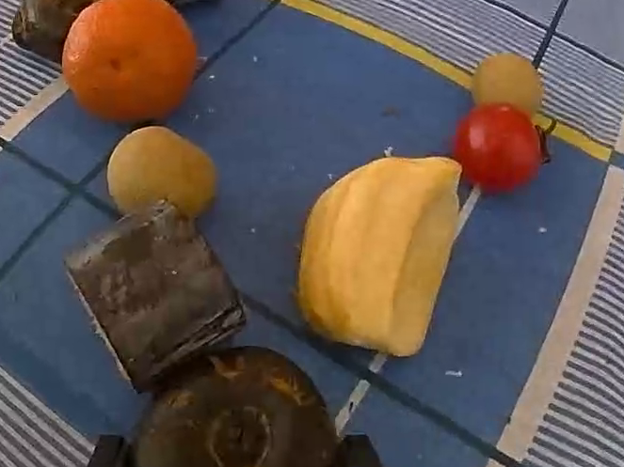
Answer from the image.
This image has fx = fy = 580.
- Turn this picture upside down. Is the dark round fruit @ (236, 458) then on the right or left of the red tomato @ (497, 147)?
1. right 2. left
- 1
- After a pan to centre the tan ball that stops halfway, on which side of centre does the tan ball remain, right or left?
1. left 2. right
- 1
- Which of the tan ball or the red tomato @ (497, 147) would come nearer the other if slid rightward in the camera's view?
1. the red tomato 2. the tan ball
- 2
